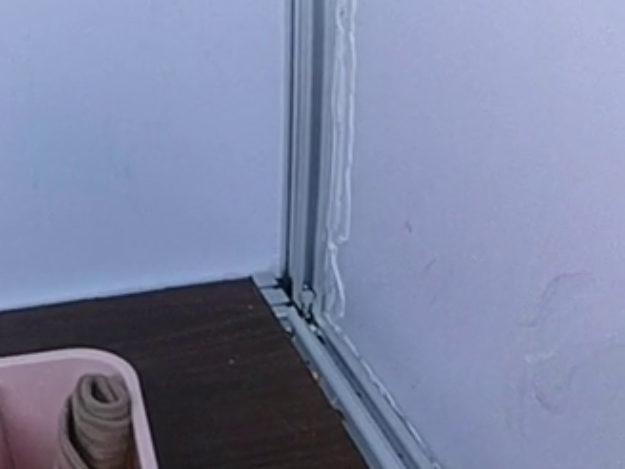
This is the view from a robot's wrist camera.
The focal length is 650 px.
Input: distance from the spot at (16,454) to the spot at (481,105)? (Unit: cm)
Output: 28.9 cm
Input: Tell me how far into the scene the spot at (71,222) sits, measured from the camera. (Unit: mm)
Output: 479 mm
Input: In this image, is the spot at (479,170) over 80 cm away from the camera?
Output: no
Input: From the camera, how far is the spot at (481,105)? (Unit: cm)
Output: 33.5 cm
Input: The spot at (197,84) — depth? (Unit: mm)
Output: 484 mm
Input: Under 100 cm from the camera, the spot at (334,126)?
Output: yes
